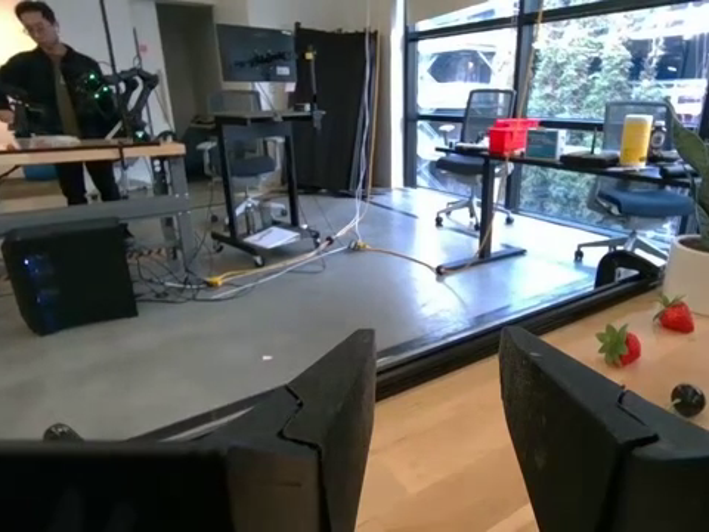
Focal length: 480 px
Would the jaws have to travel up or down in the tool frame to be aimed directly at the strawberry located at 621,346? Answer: down
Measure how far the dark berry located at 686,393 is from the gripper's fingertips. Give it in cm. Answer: about 37.0cm
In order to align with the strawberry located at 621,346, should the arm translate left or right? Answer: right
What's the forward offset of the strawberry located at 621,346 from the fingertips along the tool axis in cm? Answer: about 30.4cm
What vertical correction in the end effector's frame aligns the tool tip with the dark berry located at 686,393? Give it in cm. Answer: 17.3cm down
